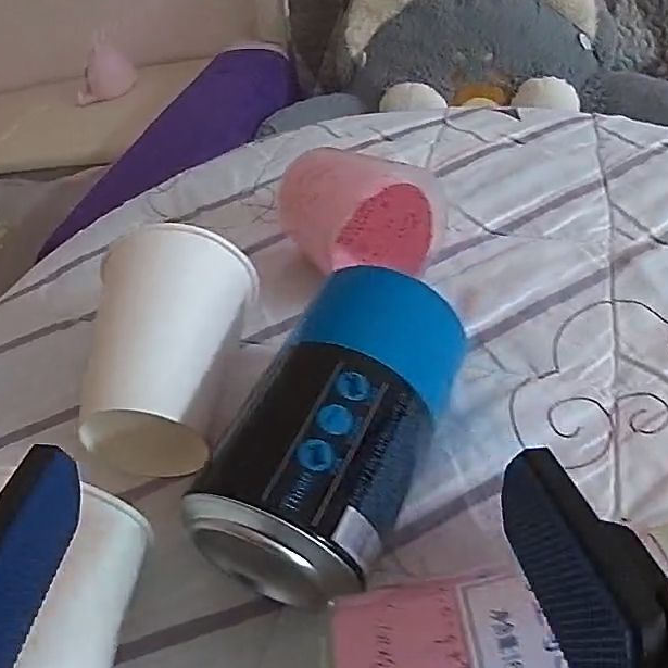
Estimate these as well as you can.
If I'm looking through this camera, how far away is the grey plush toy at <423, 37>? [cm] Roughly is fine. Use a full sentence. The distance from the camera to the grey plush toy at <423, 37> is 85 cm.
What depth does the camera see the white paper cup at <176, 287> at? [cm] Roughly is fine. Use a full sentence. The range from the camera to the white paper cup at <176, 287> is 26 cm.
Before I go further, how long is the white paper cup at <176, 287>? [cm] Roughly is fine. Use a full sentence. Measured end to end, the white paper cup at <176, 287> is approximately 10 cm.
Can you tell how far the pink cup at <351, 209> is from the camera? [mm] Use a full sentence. Along the camera's viewing axis, the pink cup at <351, 209> is 290 mm out.
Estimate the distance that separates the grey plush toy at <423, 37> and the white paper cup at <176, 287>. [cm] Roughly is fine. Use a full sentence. The distance from the grey plush toy at <423, 37> to the white paper cup at <176, 287> is 71 cm.
